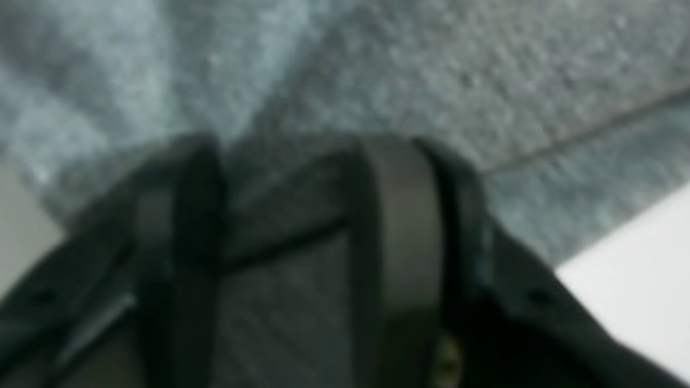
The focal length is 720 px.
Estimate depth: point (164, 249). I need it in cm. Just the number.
8.3
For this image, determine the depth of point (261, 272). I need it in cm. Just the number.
10.8
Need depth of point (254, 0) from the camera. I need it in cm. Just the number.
10.8
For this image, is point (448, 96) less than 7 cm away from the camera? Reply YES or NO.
NO
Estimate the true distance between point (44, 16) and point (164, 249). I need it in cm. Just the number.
3.9
